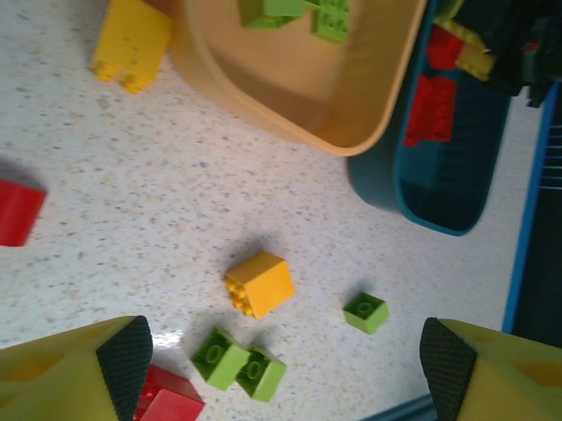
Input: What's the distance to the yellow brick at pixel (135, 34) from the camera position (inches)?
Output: 7.1 in from the camera.
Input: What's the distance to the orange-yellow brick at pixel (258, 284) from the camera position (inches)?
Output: 9.7 in from the camera.
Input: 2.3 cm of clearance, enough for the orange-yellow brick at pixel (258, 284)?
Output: no
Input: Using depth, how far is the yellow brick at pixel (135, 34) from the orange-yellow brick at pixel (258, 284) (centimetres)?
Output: I get 17.3 cm.
